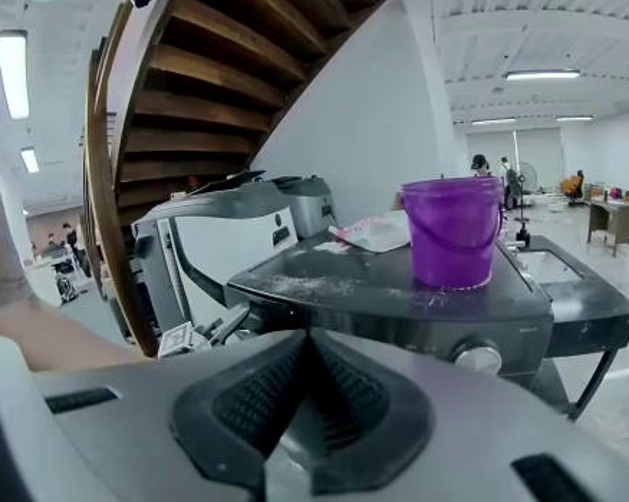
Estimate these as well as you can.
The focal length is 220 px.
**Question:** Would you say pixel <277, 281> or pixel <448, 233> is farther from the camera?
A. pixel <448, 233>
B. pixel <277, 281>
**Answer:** B.

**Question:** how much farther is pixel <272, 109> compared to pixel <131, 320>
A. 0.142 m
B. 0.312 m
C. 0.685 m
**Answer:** B.

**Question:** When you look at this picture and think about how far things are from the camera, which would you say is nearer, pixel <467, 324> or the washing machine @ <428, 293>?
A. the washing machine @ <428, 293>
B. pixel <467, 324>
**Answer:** B.

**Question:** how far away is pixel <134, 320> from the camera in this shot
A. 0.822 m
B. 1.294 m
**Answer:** B.

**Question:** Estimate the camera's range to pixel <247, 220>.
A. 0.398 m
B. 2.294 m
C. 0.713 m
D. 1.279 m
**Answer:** C.

